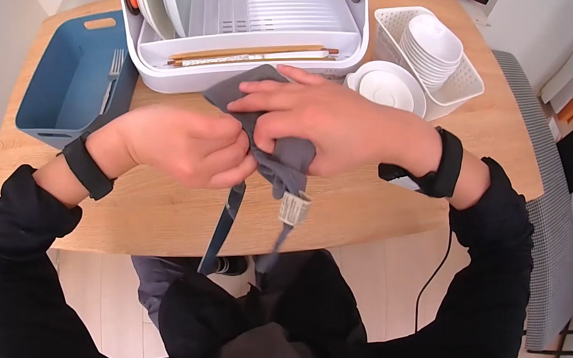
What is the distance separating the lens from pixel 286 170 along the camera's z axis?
0.241m

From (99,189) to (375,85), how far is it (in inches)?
14.36

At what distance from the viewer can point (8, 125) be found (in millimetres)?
368

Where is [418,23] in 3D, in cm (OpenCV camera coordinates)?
(22.9, -23.6, 37.4)

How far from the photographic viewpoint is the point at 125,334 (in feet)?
3.120

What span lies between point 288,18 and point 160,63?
0.802 ft

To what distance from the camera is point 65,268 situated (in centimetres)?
100.1

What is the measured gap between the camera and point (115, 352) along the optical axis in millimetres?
926

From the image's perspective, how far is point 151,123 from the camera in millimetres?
219

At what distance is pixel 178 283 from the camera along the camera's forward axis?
57.7cm

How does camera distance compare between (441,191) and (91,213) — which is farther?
(91,213)

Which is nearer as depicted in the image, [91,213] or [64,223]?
[64,223]

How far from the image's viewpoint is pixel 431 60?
371 mm

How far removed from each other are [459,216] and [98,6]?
84.5 centimetres

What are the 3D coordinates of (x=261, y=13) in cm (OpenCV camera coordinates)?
(-3.2, -30.1, 45.8)

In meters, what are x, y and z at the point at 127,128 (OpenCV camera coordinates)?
(-0.139, -0.044, 0.219)

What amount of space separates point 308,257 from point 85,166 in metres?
0.556

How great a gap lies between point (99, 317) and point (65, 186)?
1.132 m

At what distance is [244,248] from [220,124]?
209 millimetres

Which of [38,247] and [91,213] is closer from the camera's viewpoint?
[38,247]

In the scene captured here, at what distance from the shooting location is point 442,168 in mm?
218
